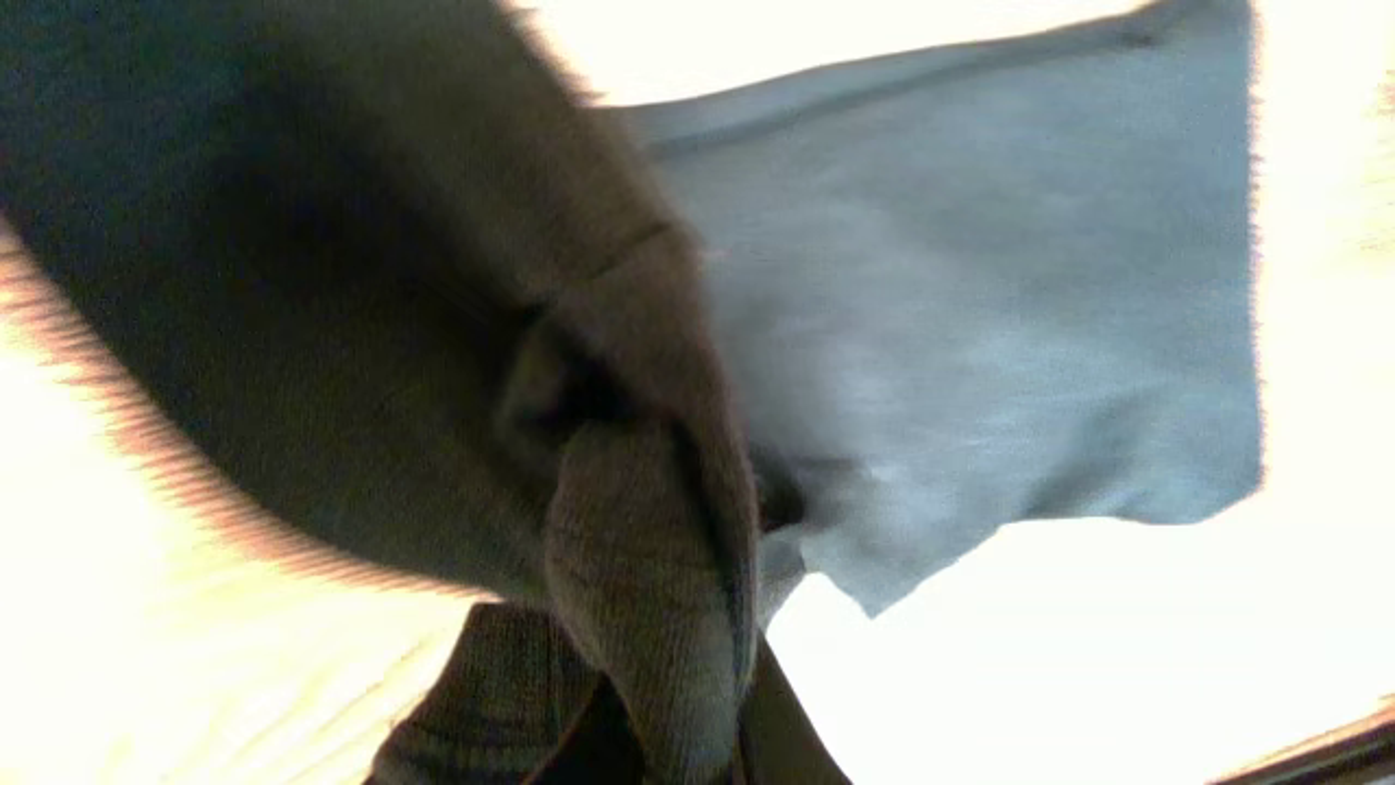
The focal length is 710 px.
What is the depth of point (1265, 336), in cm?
22.7
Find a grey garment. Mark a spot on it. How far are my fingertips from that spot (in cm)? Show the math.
Where the fingertips would meet: at (692, 644), depth ≈ 9.5 cm
Grey garment: at (966, 206), depth ≈ 18.5 cm
Forward = object depth − fingertip depth = 18.5 − 9.5 = 9.0 cm
Right of the fingertips ≈ 7.1 cm
Down from the fingertips ≈ -8.3 cm
Total distance = √(forward² + right² + down²) = √(9.0² + 7.1² + (-8.3)²) = 14.2 cm
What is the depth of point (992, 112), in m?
0.18
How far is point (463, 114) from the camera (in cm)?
15.7
